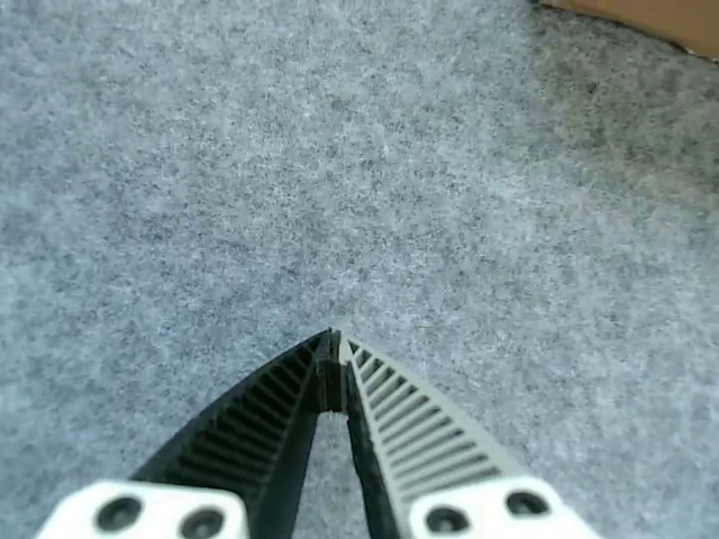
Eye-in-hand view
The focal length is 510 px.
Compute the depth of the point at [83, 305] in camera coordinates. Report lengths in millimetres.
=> 126
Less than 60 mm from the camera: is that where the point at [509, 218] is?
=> no
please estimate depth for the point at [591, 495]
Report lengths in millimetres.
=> 135
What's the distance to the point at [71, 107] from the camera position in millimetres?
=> 131
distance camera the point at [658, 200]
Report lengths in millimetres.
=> 145
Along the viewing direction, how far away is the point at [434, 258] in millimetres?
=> 136
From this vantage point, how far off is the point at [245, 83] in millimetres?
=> 135
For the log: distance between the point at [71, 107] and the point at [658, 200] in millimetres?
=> 161
